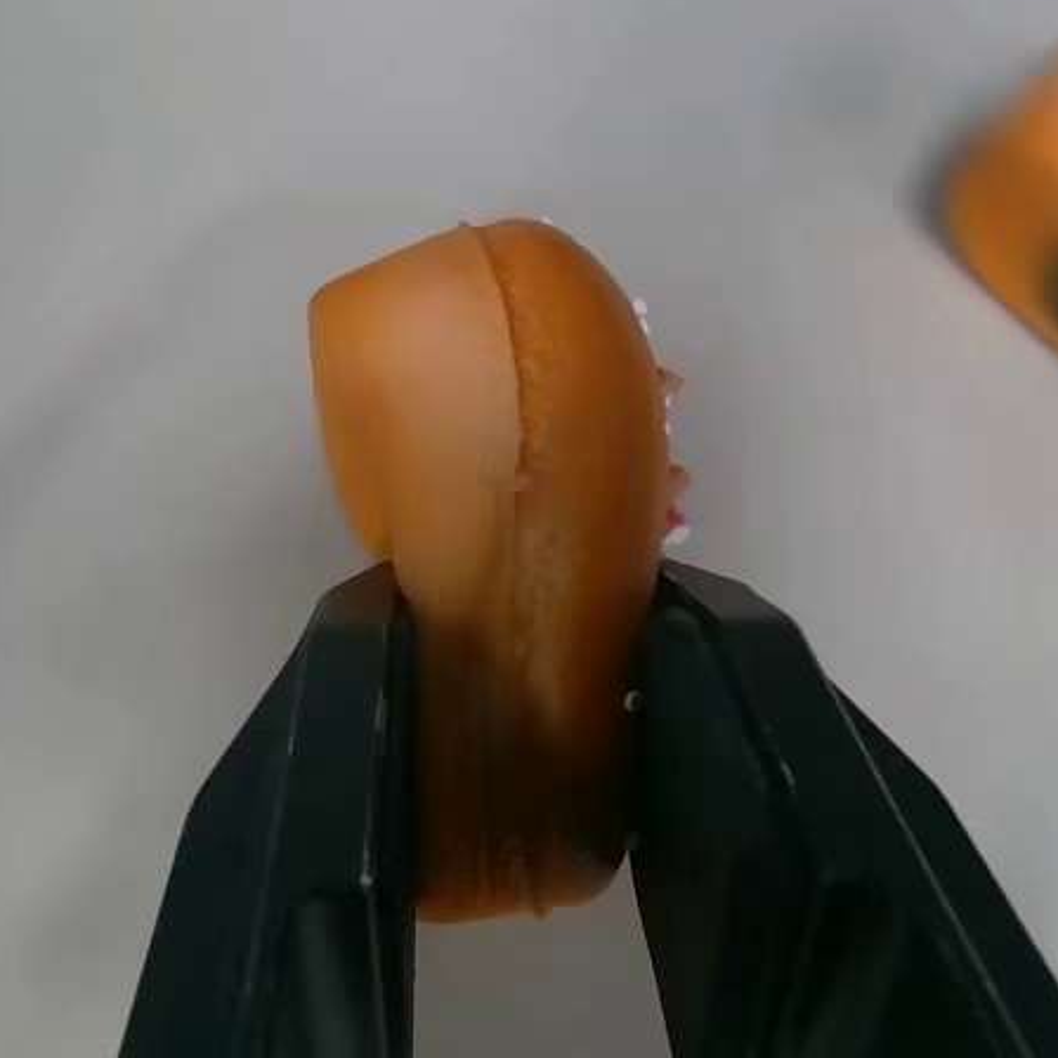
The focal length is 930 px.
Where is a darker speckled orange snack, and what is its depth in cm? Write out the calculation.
Position in the image: (499, 397)
Edges: (456, 228), (596, 894)
Size in pixels = √((596 - 456)² + (894 - 228)²) = 681 px
Real size ≈ 6.2 cm
Distance = focal length × real size / size in pixels = 930 × 6.2 / 681 = 8.5 cm
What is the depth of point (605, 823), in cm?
7.8
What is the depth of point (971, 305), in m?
0.156
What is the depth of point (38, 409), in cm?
13.1
